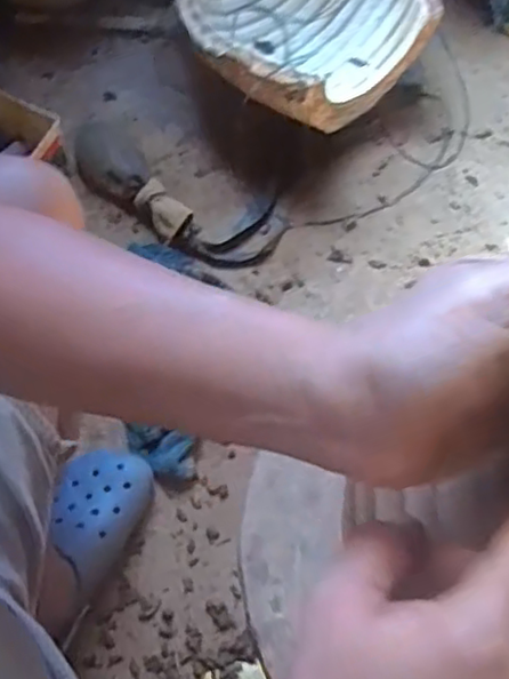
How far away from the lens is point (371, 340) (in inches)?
10.60

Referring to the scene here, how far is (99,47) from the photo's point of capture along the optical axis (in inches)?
42.23

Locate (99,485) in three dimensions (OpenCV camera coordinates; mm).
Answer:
(-170, 160, 788)

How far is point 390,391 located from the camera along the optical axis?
266 mm

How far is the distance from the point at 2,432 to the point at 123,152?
542 mm

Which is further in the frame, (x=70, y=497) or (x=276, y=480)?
(x=70, y=497)

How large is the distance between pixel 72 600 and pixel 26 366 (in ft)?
1.543

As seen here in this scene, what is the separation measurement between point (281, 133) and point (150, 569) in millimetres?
591

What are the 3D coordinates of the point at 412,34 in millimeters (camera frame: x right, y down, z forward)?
(203, -395, 979)

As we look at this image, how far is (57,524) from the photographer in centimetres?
75.5

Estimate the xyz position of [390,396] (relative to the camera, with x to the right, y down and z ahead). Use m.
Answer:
(0.048, 0.021, 0.267)

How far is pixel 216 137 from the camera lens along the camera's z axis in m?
1.019

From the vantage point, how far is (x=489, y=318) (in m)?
0.250

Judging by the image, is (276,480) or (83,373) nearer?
(83,373)

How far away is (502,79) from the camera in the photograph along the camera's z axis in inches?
43.55

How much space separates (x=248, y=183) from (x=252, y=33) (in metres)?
0.234

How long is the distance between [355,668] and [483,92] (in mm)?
1004

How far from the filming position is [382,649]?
262 millimetres

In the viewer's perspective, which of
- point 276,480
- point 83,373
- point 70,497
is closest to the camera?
point 83,373

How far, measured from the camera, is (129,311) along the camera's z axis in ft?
1.015

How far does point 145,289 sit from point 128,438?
1.875ft

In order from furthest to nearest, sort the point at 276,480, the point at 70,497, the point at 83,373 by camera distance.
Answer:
the point at 70,497, the point at 276,480, the point at 83,373
